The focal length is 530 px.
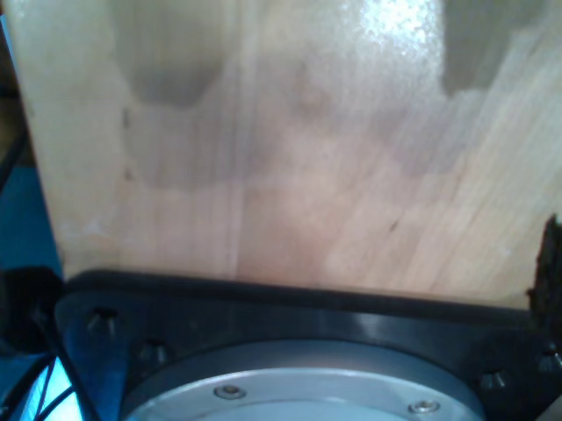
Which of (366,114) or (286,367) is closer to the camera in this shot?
(366,114)

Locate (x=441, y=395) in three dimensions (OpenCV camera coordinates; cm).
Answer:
(4.3, 4.8, 14.4)

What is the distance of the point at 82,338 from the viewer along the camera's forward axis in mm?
146

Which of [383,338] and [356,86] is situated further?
[383,338]

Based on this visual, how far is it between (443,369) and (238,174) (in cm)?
8.3

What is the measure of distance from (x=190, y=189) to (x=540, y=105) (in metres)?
0.072

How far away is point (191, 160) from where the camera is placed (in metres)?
0.112

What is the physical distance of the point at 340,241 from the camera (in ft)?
0.420

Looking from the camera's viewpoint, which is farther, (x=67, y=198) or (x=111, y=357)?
(x=111, y=357)

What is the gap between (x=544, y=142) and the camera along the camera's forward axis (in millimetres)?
108

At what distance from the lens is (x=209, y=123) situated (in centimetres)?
10.6

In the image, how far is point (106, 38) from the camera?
95 millimetres

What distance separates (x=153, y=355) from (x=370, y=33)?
0.105 m

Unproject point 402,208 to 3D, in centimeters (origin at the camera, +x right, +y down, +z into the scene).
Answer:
(2.8, -0.1, 12.1)

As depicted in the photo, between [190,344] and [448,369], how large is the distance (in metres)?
0.074

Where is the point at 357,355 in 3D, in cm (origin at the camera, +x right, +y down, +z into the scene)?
(2.0, 3.6, 13.7)

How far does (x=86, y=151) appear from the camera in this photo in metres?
0.111

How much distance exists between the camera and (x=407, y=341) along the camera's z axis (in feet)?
0.480

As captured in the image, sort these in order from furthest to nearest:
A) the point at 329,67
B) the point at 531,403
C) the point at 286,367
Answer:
the point at 531,403 → the point at 286,367 → the point at 329,67

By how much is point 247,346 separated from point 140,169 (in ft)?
0.178

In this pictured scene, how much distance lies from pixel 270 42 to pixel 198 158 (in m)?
0.030

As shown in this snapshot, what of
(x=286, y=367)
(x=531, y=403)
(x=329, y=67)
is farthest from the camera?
(x=531, y=403)

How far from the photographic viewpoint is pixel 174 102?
0.103 m
